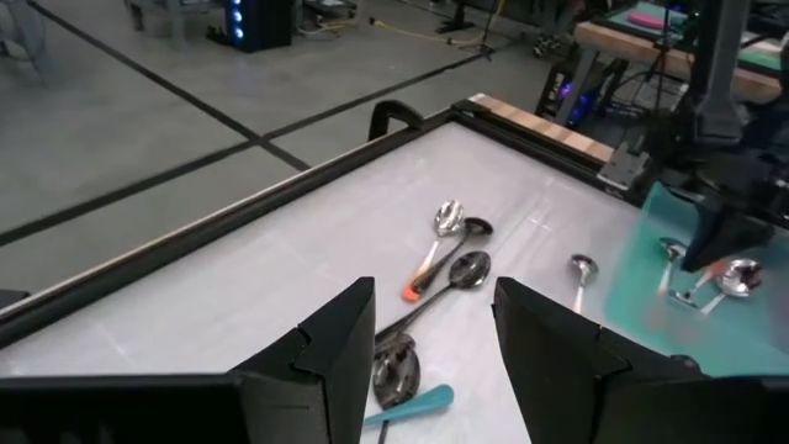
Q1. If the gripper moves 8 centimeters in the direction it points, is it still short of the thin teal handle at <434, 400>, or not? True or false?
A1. True.

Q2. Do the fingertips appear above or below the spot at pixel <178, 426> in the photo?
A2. Above.

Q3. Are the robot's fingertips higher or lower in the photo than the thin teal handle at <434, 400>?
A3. Higher.

